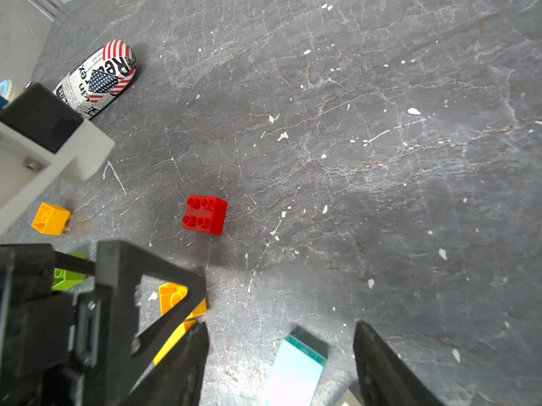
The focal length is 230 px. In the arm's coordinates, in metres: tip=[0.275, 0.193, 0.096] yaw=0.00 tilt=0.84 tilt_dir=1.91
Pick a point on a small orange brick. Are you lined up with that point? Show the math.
Small orange brick: at (50, 217)
Going straight down, the gripper lands at: (323, 310)
Offset right in the image ≈ -0.336 m
Offset up in the image ≈ 0.089 m
Image right, in the arm's axes = (cos(yaw), sin(yaw)) = (cos(0.00), sin(0.00)) = (1.000, 0.000)
Image up, in the arm's axes = (-sin(yaw), cos(yaw)) = (0.000, 1.000)
Move = offset right × image right + offset up × image up = -0.336 × (1.000, 0.000) + 0.089 × (0.000, 1.000) = (-0.336, 0.089) m
Target = tip + move = (0.275, 0.193) + (-0.336, 0.089) = (-0.061, 0.282) m
Distance to move = √((-0.336)² + 0.089²) = 0.348 m
Lined up (within 0.02 m)? 0.348 ≥ 0.02, so no
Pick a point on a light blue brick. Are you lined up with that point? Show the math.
Light blue brick: at (295, 372)
Going straight down, the gripper lands at: (323, 310)
Offset right in the image ≈ -0.018 m
Offset up in the image ≈ -0.036 m
Image right, in the arm's axes = (cos(yaw), sin(yaw)) = (cos(0.00), sin(0.00)) = (1.000, 0.000)
Image up, in the arm's axes = (-sin(yaw), cos(yaw)) = (0.000, 1.000)
Move = offset right × image right + offset up × image up = -0.018 × (1.000, 0.000) + (-0.036) × (0.000, 1.000) = (-0.018, -0.036) m
Target = tip + move = (0.275, 0.193) + (-0.018, -0.036) = (0.257, 0.157) m
Distance to move = √((-0.018)² + (-0.036)²) = 0.040 m
Lined up (within 0.02 m)? 0.040 ≥ 0.02, so no
